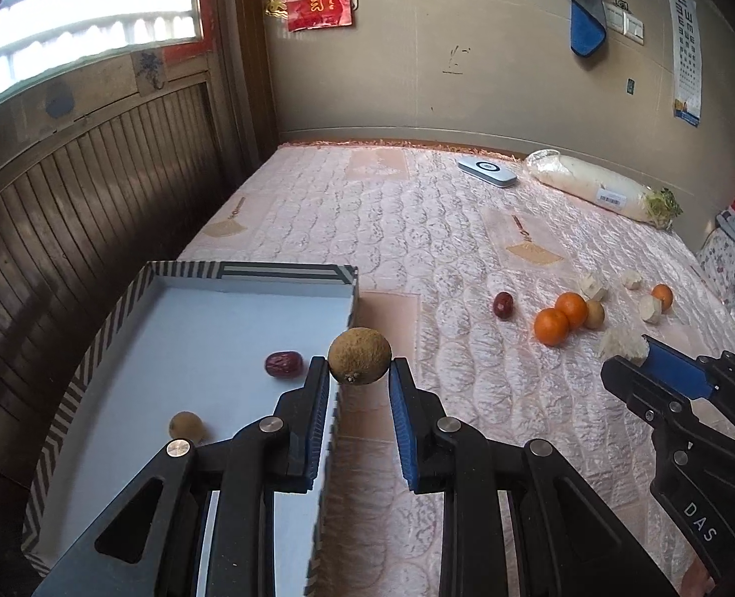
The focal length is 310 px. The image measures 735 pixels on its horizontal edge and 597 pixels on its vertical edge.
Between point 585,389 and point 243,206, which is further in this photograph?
point 243,206

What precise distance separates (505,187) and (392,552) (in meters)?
0.50

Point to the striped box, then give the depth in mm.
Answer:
(246, 271), 260 mm

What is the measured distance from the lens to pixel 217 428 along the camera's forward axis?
0.18 meters

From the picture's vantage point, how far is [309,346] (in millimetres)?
236

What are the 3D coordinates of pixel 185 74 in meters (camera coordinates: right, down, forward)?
(-0.326, -0.408, 0.374)

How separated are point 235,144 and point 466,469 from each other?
758 millimetres

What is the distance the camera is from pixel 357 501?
0.512 feet

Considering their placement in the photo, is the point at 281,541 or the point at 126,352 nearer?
the point at 281,541

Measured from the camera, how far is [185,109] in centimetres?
41.8

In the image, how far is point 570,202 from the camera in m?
0.42

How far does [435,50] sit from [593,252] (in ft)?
1.98

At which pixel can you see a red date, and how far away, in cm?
(284, 363), 20.5 cm

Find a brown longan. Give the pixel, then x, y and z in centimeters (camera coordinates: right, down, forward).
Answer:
[360, 356], at (-0.3, 2.2, 11.5)

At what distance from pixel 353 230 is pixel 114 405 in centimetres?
31.1

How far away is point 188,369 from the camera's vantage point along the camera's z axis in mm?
217

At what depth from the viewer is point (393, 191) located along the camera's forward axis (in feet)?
1.37

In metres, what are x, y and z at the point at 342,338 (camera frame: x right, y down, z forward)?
(-0.010, 0.016, 0.122)

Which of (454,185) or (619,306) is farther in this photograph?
(454,185)

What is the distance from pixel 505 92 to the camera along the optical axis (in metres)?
0.60
